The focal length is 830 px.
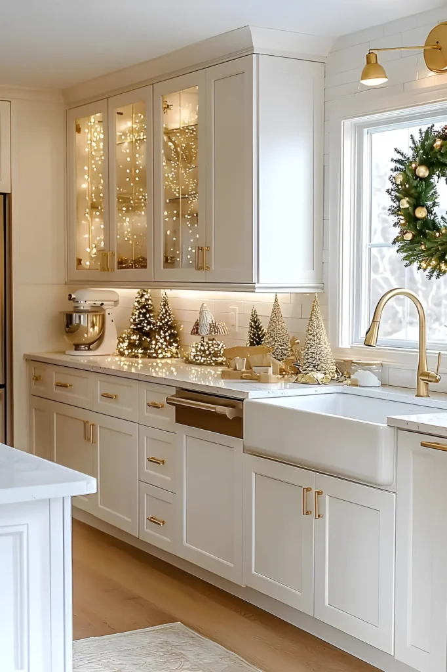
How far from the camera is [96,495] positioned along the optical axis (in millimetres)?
4523

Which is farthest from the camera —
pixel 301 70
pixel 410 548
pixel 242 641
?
pixel 301 70

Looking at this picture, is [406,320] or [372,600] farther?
[406,320]

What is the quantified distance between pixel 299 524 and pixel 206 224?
63.2 inches

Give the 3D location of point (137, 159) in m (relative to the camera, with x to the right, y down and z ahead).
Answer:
(-0.48, -0.98, 4.59)

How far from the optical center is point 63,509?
1937mm

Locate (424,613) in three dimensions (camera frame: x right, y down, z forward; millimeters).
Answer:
(638, 882, 2627)

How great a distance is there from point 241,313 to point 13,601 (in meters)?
2.73

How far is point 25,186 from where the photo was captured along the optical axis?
5.19m

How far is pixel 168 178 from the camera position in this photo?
436 centimetres

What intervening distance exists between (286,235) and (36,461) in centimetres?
208

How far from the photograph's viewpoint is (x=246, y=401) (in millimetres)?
3373

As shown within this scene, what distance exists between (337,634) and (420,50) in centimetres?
238

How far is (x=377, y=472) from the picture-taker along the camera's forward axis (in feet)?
9.03

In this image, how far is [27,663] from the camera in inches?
74.9

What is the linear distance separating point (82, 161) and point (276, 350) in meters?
1.96

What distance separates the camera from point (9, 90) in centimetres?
505

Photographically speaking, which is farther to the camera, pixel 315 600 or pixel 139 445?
pixel 139 445

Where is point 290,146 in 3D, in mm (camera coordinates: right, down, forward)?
(315, -889, 3877)

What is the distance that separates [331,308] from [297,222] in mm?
440

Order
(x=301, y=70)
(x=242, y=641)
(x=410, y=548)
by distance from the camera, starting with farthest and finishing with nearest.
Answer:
(x=301, y=70) > (x=242, y=641) > (x=410, y=548)

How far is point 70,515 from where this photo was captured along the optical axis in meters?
1.98

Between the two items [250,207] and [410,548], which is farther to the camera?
[250,207]
